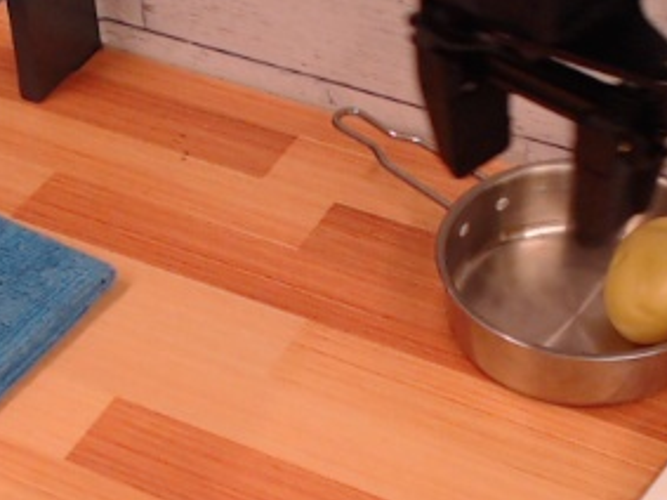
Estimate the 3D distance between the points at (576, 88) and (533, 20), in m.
0.027
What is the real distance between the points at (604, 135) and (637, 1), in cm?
4.3
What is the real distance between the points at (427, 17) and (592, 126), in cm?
7.3
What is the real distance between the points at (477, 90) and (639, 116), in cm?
7.0
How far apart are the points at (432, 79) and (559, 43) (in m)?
0.056
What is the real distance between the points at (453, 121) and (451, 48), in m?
0.026
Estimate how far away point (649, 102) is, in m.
0.395
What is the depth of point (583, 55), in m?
0.389
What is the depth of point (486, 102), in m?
0.457
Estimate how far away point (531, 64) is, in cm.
42.0
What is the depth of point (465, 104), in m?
0.450
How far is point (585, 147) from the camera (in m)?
0.401
